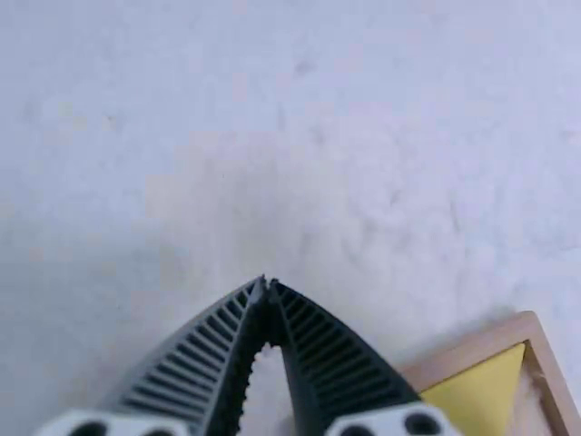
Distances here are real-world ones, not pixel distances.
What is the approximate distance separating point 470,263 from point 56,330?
16.5cm

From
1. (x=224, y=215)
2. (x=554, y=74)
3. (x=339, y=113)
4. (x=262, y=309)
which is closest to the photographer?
(x=262, y=309)

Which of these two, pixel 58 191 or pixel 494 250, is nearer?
pixel 58 191

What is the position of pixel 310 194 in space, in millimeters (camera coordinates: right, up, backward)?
(12, 8, -169)

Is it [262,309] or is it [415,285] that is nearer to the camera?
[262,309]

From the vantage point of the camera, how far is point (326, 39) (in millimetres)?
187

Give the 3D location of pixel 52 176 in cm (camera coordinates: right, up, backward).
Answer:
(-7.9, 1.3, -14.4)

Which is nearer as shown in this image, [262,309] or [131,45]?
[262,309]

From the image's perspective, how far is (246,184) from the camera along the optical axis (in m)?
0.162

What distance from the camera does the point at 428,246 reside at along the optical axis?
0.588 ft

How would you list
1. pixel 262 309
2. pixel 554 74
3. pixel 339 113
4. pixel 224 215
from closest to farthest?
pixel 262 309, pixel 224 215, pixel 339 113, pixel 554 74

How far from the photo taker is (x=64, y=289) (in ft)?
0.452

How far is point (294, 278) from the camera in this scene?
16.0 cm

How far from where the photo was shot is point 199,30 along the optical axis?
17.1 cm

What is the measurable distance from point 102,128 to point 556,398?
8.51 inches

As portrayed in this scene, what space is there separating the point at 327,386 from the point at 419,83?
0.512ft

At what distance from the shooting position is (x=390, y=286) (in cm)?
17.0

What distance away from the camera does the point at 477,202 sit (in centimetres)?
19.2

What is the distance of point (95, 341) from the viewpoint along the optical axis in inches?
5.39

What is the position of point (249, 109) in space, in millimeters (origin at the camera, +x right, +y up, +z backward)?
(-13, 42, -169)

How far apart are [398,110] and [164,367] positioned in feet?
0.492

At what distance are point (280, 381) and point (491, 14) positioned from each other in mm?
214

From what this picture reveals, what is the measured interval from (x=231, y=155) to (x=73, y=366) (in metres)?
0.091
